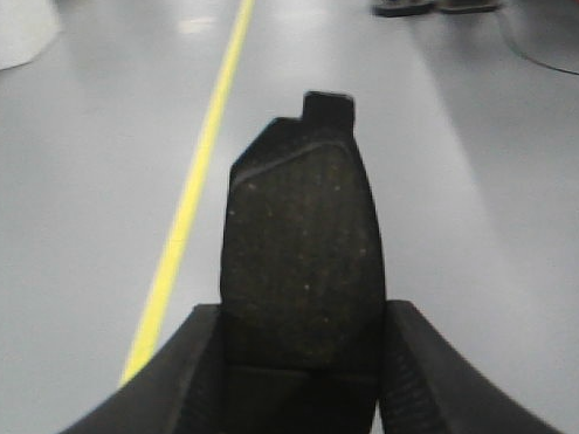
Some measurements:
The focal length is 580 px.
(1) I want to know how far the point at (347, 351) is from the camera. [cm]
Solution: 12.2 centimetres, roughly.
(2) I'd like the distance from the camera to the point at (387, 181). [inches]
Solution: Roughly 80.0 inches from the viewpoint.
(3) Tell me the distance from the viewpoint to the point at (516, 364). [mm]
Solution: Approximately 1351 millimetres.
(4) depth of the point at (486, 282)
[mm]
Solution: 1579 millimetres.
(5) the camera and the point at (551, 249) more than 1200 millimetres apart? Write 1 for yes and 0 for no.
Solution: 1
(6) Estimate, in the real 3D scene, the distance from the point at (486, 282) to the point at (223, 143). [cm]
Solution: It comes to 121.6 centimetres.
